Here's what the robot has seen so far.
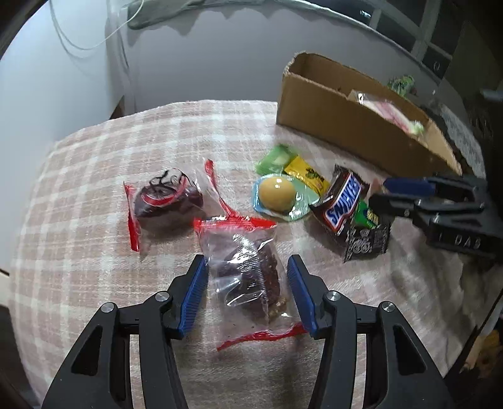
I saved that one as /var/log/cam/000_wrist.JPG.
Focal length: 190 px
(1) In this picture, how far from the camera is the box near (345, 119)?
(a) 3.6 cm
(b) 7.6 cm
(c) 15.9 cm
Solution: (c) 15.9 cm
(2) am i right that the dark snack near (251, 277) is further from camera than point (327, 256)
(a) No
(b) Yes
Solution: (a) No
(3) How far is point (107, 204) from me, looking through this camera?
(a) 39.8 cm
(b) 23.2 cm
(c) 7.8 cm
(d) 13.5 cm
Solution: (d) 13.5 cm
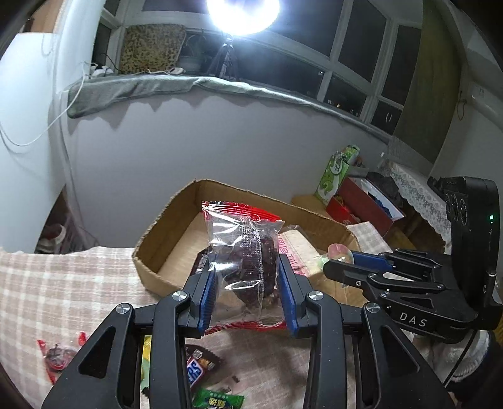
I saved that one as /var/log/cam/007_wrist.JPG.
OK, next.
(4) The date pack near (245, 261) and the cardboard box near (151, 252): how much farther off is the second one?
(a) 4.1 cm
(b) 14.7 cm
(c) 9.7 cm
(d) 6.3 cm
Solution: (c) 9.7 cm
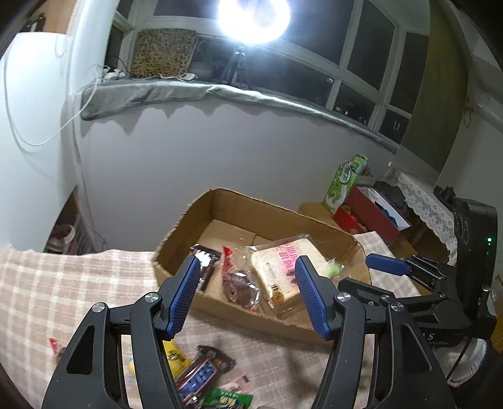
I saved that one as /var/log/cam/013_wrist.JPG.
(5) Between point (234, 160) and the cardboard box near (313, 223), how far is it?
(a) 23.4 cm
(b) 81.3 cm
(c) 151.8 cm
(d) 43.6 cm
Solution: (d) 43.6 cm
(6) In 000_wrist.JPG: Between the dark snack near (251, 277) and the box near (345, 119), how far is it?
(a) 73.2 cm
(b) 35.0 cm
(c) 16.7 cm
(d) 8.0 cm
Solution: (c) 16.7 cm
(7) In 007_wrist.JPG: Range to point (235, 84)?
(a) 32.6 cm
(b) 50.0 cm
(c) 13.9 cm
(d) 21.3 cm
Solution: (b) 50.0 cm
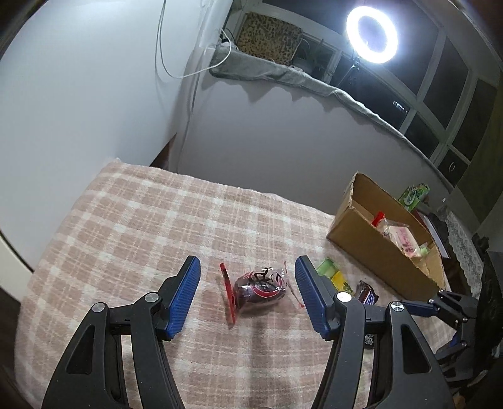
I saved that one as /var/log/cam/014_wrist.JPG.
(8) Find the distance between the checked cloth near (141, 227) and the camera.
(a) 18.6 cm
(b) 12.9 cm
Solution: (a) 18.6 cm
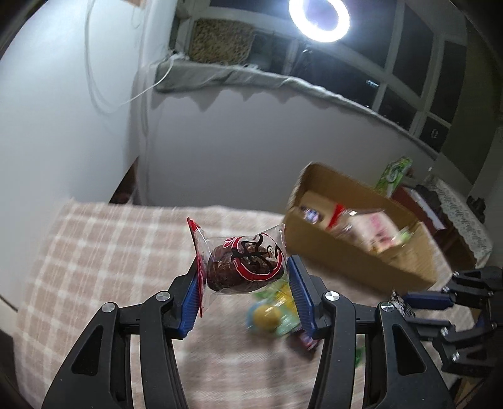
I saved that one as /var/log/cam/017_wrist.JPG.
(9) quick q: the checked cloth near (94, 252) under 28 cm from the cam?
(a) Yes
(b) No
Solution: (a) Yes
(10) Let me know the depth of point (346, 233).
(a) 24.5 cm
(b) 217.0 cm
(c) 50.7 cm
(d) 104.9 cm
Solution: (a) 24.5 cm
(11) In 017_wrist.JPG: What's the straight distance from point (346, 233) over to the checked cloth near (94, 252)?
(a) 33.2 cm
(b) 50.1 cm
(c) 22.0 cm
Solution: (a) 33.2 cm
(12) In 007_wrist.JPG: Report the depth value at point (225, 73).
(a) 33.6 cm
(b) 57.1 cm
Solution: (b) 57.1 cm
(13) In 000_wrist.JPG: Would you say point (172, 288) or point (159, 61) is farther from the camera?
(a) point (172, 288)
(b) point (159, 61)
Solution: (b) point (159, 61)
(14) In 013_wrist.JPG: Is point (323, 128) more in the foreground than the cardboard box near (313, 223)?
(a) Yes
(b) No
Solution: (b) No
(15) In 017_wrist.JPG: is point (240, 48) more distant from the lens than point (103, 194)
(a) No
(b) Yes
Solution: (b) Yes
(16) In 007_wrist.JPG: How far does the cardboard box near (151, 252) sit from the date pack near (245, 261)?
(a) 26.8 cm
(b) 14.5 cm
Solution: (b) 14.5 cm
